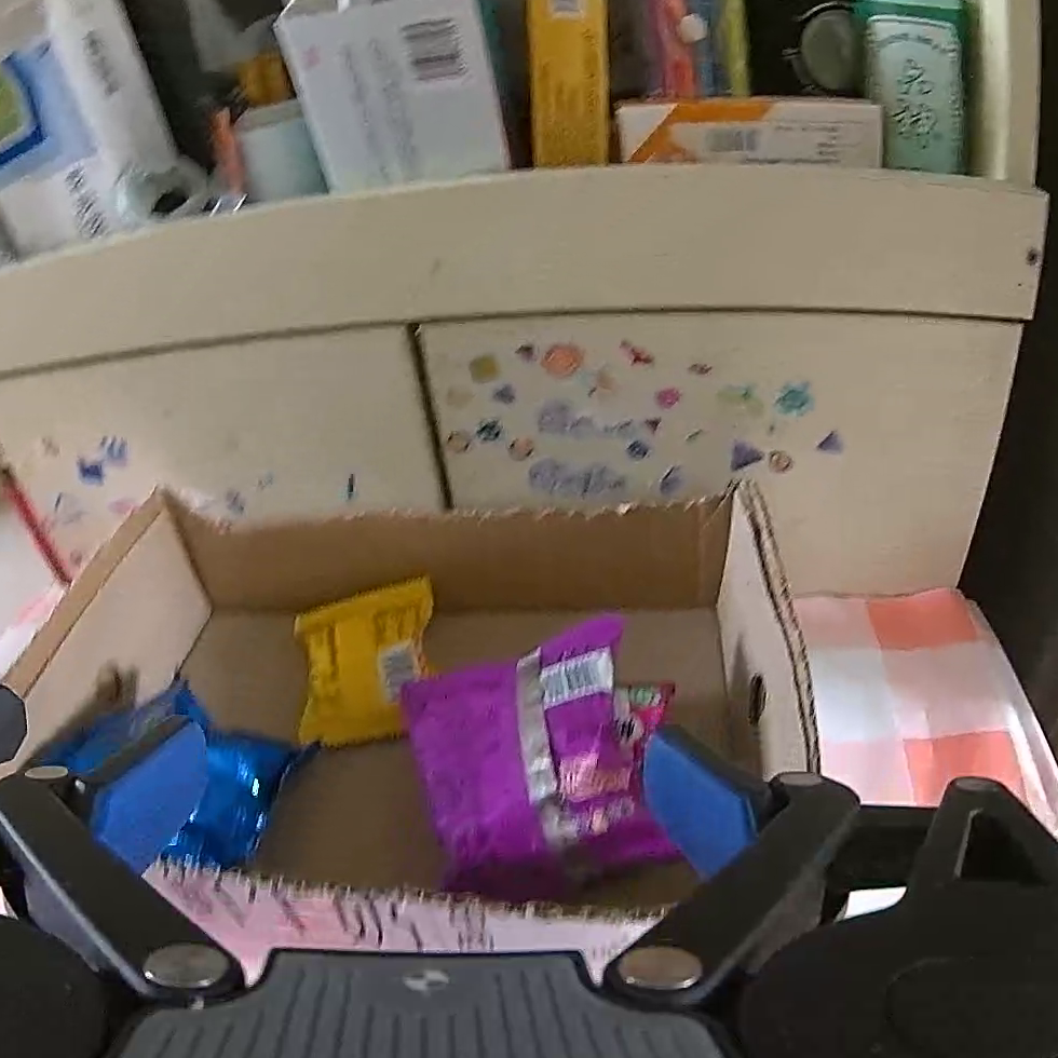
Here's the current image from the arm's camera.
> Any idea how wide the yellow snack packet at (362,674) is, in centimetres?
6 centimetres
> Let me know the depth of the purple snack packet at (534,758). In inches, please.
10 inches
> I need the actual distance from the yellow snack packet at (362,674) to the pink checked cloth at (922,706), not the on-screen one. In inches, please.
10 inches
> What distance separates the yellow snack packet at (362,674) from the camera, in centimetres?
35 centimetres
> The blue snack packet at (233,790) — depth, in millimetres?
285 millimetres
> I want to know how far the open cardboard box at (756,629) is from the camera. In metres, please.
0.29 metres
